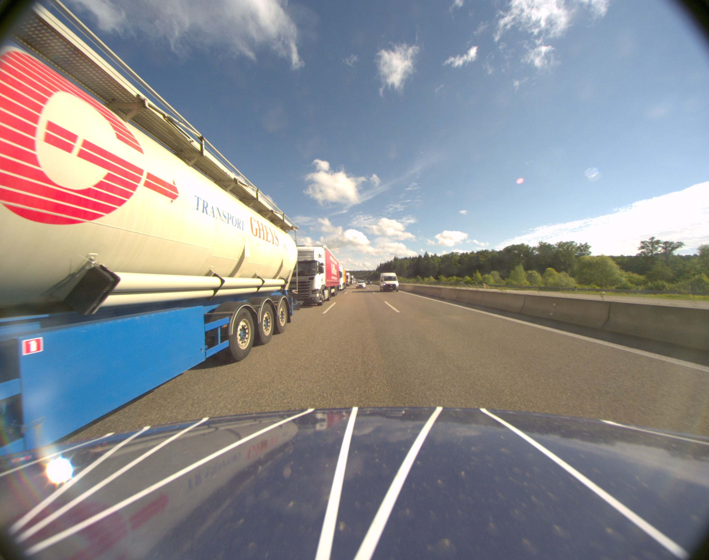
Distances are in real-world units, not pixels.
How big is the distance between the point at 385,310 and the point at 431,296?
10910mm

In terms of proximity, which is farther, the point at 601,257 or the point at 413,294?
the point at 601,257

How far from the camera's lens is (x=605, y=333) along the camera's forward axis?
22.4 ft

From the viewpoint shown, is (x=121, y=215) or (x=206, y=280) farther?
(x=206, y=280)

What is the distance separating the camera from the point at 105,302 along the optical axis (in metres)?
2.33

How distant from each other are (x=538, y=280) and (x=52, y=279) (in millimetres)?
69720

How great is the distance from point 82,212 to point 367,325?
8.07 metres

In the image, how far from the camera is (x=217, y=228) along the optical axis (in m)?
4.08

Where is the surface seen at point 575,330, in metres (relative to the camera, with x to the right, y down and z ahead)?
(6.74, 1.46, 7.66)

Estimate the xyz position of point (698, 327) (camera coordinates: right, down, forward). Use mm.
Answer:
(6929, 914, 5031)

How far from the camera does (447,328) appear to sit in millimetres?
8550

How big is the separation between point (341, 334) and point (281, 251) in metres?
3.13

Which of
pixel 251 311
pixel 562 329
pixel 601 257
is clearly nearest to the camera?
pixel 251 311

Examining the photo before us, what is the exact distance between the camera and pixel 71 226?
6.68ft

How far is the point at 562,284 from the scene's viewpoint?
40.3m

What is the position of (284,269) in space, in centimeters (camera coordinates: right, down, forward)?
(-228, -42, 800)

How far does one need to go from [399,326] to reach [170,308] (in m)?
7.12

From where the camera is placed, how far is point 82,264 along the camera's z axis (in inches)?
87.1

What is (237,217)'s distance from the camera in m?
4.99

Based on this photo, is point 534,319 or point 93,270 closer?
point 93,270

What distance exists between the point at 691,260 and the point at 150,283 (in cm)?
7385

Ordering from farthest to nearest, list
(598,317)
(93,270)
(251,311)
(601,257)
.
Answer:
(601,257) > (598,317) > (251,311) > (93,270)

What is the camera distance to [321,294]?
1538 centimetres
